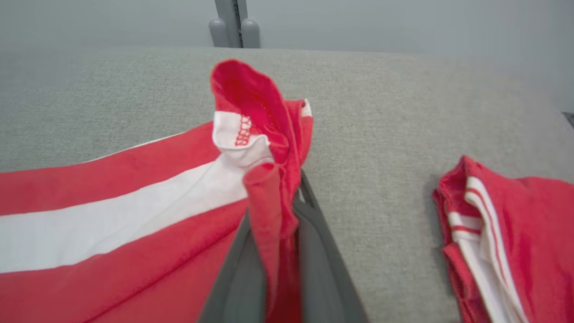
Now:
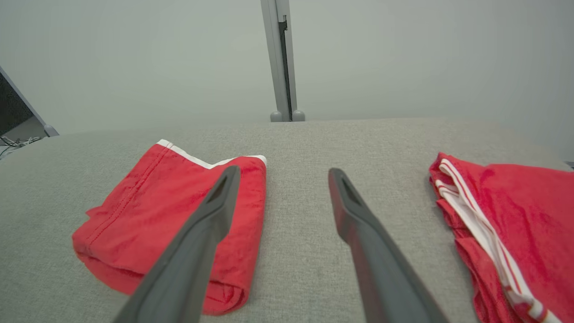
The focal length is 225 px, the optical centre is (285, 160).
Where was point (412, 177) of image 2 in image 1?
[408, 184]
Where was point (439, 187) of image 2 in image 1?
[456, 228]
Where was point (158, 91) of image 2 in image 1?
out of view
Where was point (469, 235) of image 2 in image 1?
[485, 319]
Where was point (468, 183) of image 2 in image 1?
[503, 228]
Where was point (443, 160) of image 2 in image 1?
[473, 182]
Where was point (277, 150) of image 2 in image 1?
[191, 117]
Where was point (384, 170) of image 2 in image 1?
[366, 168]
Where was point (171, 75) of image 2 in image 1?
out of view
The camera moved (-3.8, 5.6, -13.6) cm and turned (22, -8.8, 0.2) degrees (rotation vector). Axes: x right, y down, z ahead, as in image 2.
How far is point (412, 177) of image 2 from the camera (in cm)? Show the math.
Match in image 1: (408, 184)
Lens distortion: small
Without the rotation = (408, 184) rotated by (-22, 8.8, -0.2) degrees = (480, 289)
Shift in y = 289 - 177 = 112 px
Pixels from centre = 289 - 160 = 129 px
Depth = (focal length * move down - pixels from centre * move ahead) / shift = (225 * 5.6 - 129 * (-13.6)) / 112 = (1260 - (-1754.4)) / 112 = 3014.4 / 112 = 26.9 cm
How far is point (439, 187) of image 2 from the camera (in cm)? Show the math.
Match in image 1: (456, 228)
Lens distortion: small
Without the rotation = (456, 228) rotated by (-22, 8.8, -0.2) degrees = (576, 365)
Shift in y = 365 - 187 = 178 px
Pixels from centre = 365 - 160 = 205 px
Depth = (focal length * move down - pixels from centre * move ahead) / shift = (225 * 5.6 - 205 * (-13.6)) / 178 = (1260 - (-2788)) / 178 = 4048 / 178 = 22.7 cm
